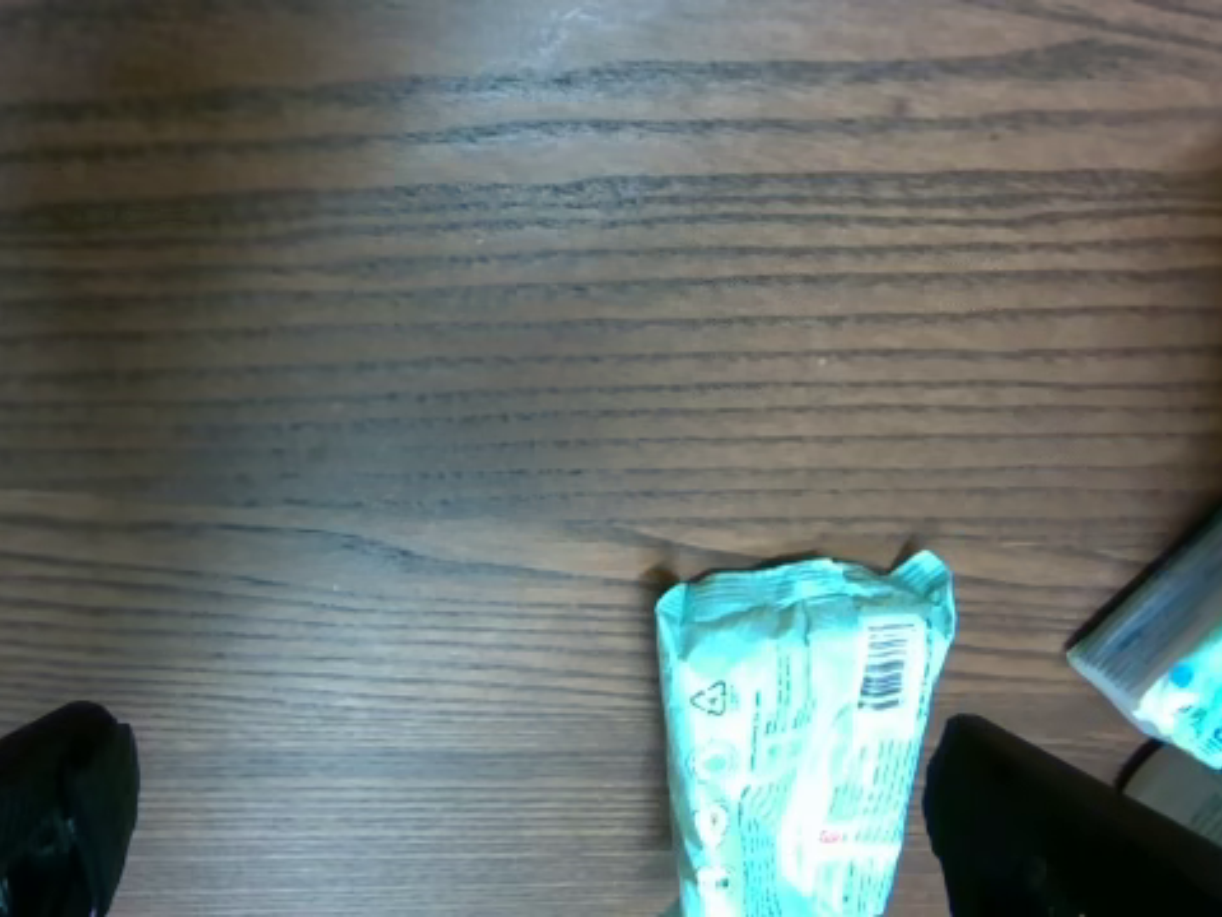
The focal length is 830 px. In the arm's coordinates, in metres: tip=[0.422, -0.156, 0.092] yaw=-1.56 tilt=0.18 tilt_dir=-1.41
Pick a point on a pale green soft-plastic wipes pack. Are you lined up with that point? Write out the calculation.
Pale green soft-plastic wipes pack: pixel (803, 645)
Going straight down, the gripper lands at: (438, 431)
Gap right in the picture ≈ 0.085 m
Gap up in the picture ≈ -0.053 m
Picture right, in the arm's axes = (cos(yaw), sin(yaw)) = (cos(-1.56), sin(-1.56)) = (0.011, -1.000)
Picture up, in the arm's axes = (-sin(yaw), cos(yaw)) = (1.000, 0.011)
Move = gap right × picture right + gap up × picture up = 0.085 × (0.011, -1.000) + (-0.053) × (1.000, 0.011) = (-0.052, -0.086) m
New position = tip + move = (0.422, -0.156) + (-0.052, -0.086) = (0.370, -0.242) m
Distance to move = √((-0.052)² + (-0.086)²) = 0.100 m
Lined up (within 0.02 m)? 0.100 ≥ 0.02, so no
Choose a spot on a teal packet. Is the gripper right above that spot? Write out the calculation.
Teal packet: pixel (1205, 650)
Going straight down, the gripper lands at: (438, 431)
Gap right in the picture ≈ 0.199 m
Gap up in the picture ≈ -0.065 m
Picture right, in the arm's axes = (cos(yaw), sin(yaw)) = (cos(-1.56), sin(-1.56)) = (0.011, -1.000)
Picture up, in the arm's axes = (-sin(yaw), cos(yaw)) = (1.000, 0.011)
Move = gap right × picture right + gap up × picture up = 0.199 × (0.011, -1.000) + (-0.065) × (1.000, 0.011) = (-0.063, -0.200) m
New position = tip + move = (0.422, -0.156) + (-0.063, -0.200) = (0.359, -0.356) m
Distance to move = √((-0.063)² + (-0.200)²) = 0.210 m
Lined up (within 0.02 m)? 0.210 ≥ 0.02, so no
